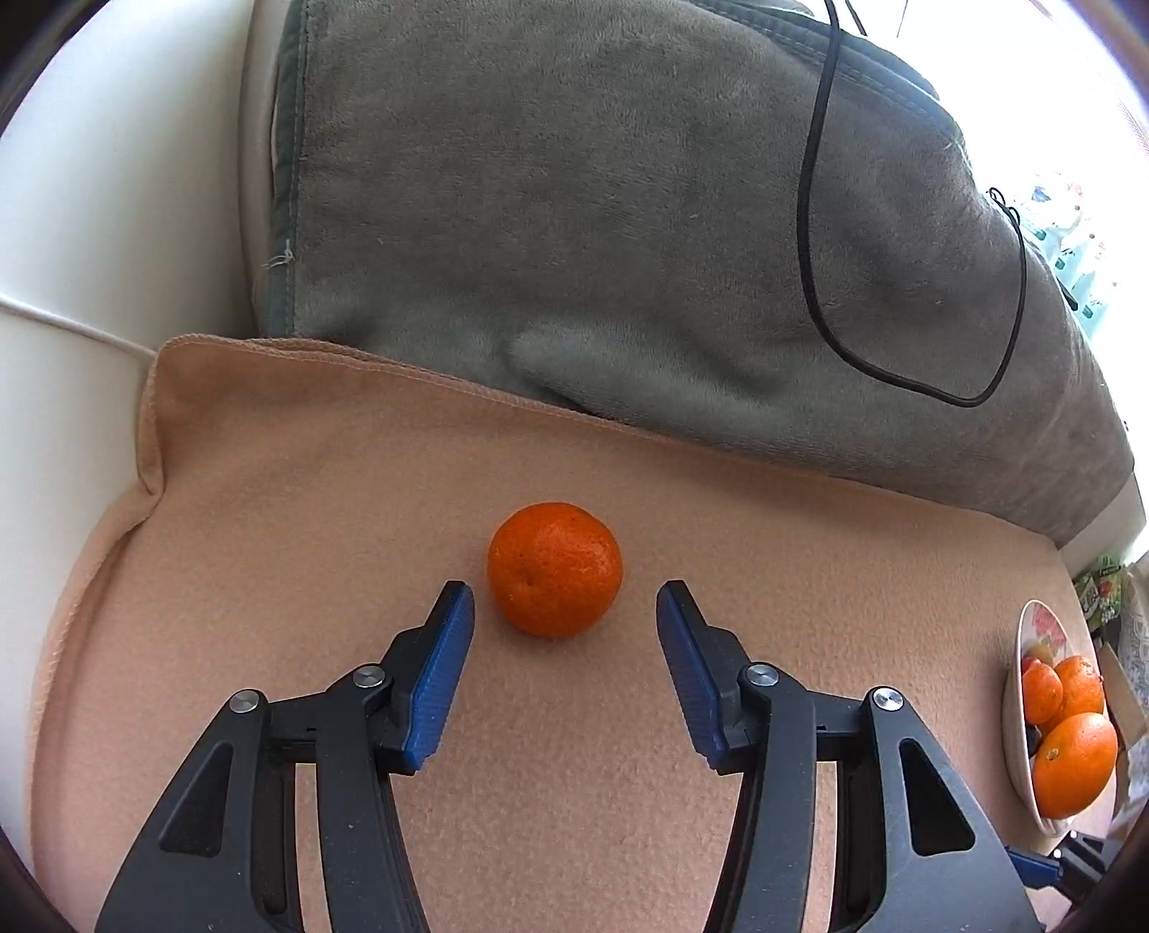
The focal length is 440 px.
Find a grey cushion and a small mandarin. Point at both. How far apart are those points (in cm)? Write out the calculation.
Grey cushion: at (610, 215), depth ≈ 13.7 cm
Small mandarin: at (554, 570), depth ≈ 11.9 cm
Difference in the image plane ≈ 12.0 cm
Depth difference = 13.7 − 11.9 = 1.8 cm
Distance = √(difference in the image plane² + depth difference²) = √(12.0² + 1.8²) = 12.1 cm
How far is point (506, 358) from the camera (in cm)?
18.2
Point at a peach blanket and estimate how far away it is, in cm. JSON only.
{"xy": [287, 502], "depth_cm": 13.7}
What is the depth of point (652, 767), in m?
0.112
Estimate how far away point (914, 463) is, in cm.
17.8
